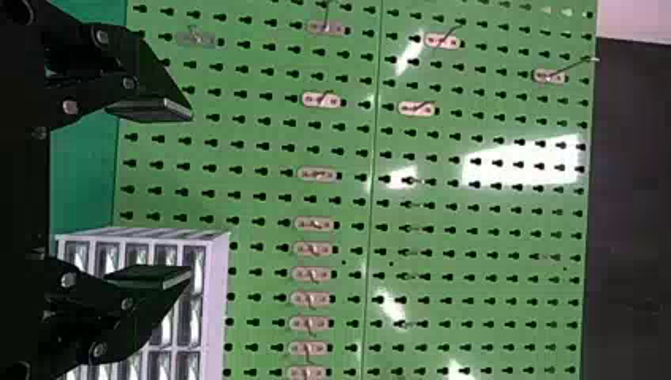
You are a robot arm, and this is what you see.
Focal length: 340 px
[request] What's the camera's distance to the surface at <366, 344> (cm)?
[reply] 69cm
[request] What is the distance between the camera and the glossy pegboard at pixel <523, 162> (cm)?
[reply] 74cm
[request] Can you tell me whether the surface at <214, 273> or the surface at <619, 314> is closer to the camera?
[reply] the surface at <214, 273>
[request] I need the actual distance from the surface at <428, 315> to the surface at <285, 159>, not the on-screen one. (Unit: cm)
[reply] 44cm
